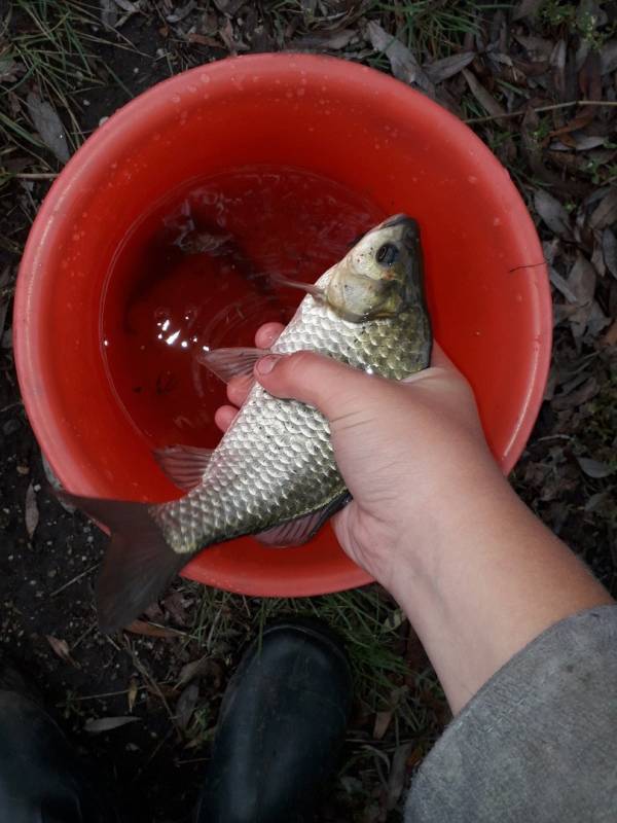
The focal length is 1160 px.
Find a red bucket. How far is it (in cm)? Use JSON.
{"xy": [323, 145], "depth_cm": 59.0}
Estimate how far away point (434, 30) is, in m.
0.686
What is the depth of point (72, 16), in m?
0.670
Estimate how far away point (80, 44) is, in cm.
67.4
